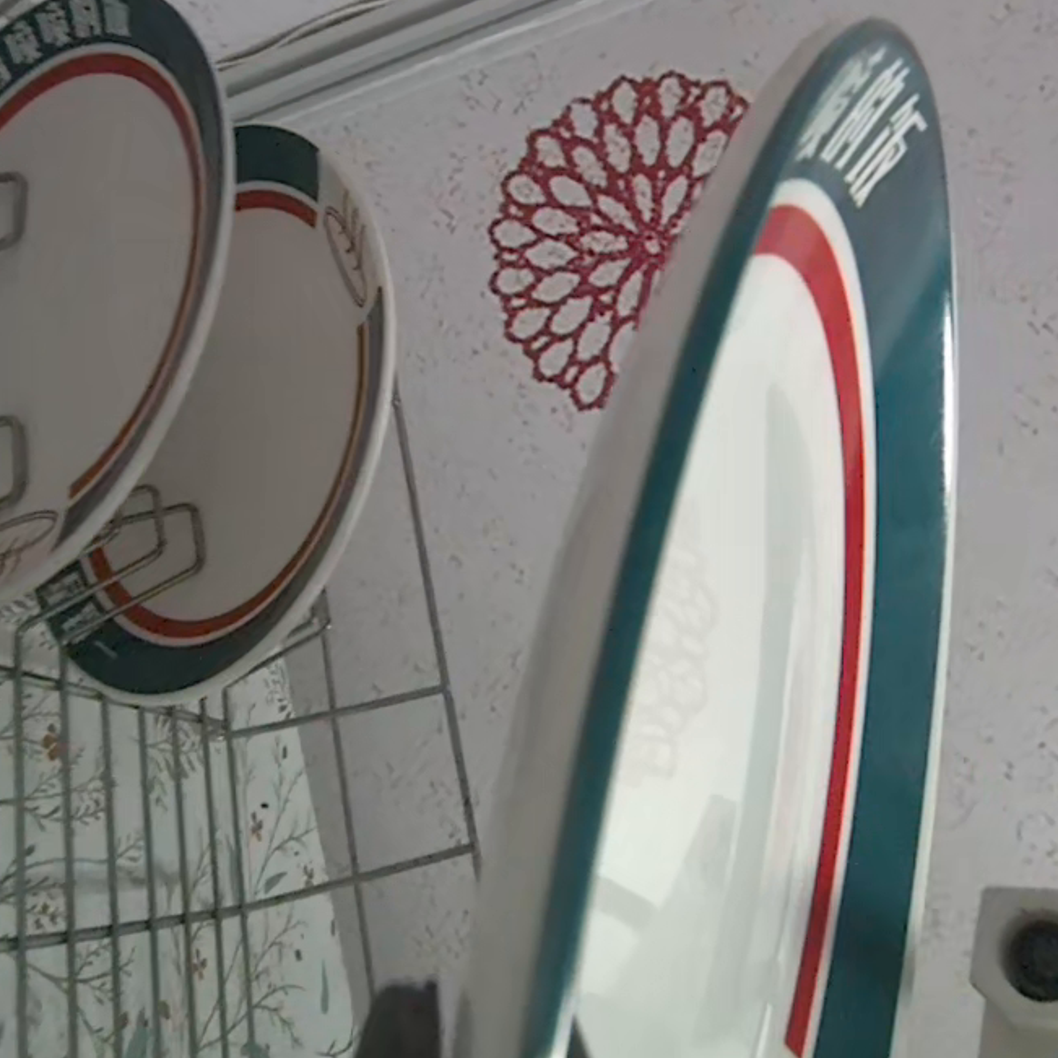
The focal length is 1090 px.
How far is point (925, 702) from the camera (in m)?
0.226
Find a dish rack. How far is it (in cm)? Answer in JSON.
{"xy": [143, 904], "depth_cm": 45.3}
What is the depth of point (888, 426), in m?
0.205
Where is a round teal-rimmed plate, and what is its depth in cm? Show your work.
Pixel: (208, 620)
Endpoints: (139, 701), (352, 188)
Size in pixels = √((352 − 139)² + (701 − 188)²) = 555 px
Actual size ≈ 18.1 cm
Depth = focal length × actual size ÷ size in pixels = 1090 × 18.1 ÷ 555 = 35.5 cm
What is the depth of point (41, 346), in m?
0.323
